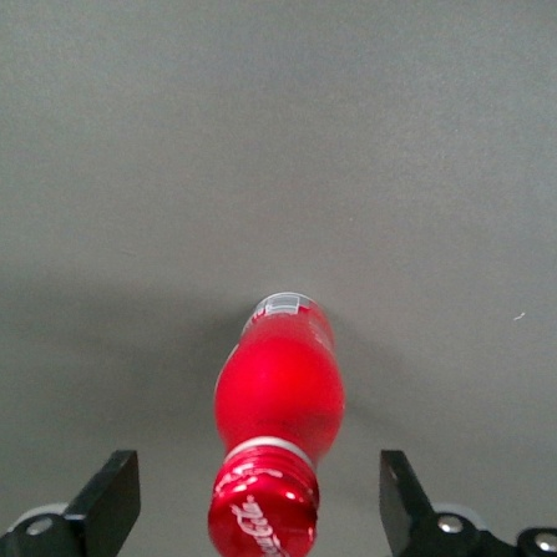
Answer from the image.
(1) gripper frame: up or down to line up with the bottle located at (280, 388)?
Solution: up
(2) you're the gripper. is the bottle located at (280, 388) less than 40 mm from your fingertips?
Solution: yes
